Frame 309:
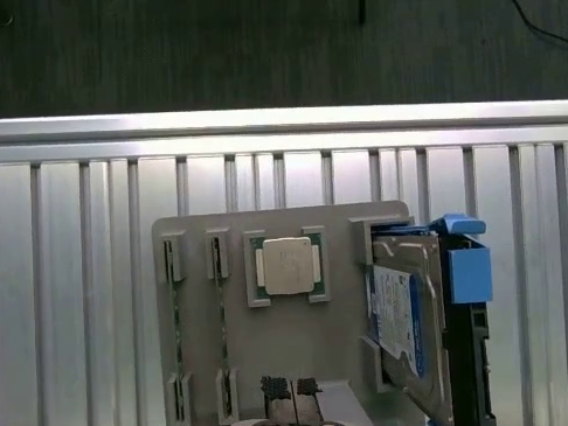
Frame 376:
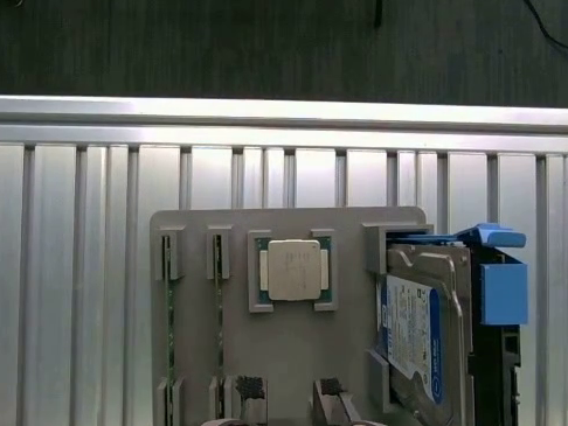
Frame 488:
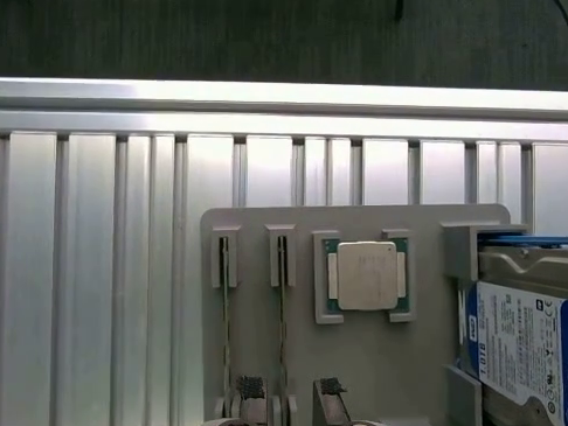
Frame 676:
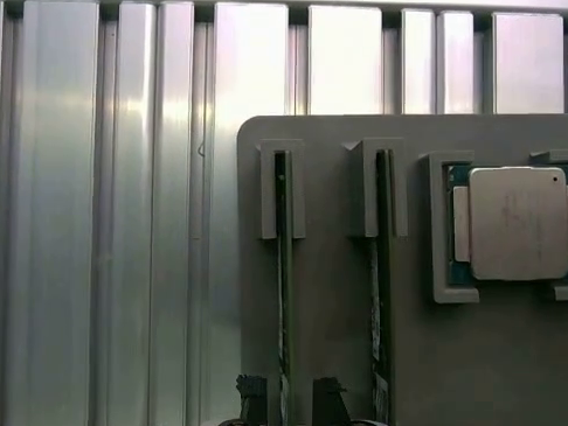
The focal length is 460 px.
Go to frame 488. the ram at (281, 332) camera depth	0.294m
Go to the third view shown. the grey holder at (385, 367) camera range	0.303m
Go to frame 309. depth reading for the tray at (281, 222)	0.372m
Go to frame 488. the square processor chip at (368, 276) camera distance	0.292m
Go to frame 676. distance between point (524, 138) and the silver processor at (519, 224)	0.040m
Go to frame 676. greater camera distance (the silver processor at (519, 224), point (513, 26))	point (513, 26)
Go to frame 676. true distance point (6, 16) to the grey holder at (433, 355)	0.226m
